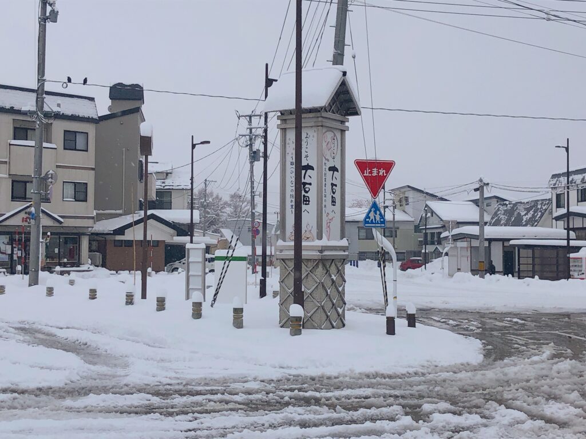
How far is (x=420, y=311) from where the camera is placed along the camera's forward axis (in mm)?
18297

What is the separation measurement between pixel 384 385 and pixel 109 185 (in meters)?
37.5

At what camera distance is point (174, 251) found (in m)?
45.5

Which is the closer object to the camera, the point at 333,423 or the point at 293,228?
the point at 333,423

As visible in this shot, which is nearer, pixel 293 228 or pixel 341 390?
pixel 341 390

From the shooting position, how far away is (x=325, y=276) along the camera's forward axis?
452 inches

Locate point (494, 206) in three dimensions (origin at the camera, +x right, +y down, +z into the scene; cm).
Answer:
(2226, -148, 6122)

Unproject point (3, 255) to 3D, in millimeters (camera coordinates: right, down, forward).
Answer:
(-17271, 2131, 33062)

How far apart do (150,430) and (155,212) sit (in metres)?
42.7

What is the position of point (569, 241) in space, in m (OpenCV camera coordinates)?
(16.92, 1.35, 33.94)

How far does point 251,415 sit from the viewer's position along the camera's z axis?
6562mm

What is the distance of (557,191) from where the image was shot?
44062 mm

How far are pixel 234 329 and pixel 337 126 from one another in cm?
480

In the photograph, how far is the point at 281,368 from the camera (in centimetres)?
901

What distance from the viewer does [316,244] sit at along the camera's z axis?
37.4 feet

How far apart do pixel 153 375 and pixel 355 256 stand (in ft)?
193

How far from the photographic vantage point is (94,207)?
39531 mm

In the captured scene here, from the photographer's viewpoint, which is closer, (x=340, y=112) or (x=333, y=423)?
(x=333, y=423)

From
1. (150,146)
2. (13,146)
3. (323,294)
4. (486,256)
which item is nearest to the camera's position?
(323,294)

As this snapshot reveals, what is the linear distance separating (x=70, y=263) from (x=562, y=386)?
33.1m

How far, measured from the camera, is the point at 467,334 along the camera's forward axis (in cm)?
1313

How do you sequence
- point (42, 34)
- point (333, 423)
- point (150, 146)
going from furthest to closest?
point (42, 34), point (150, 146), point (333, 423)

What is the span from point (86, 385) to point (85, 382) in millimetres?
212
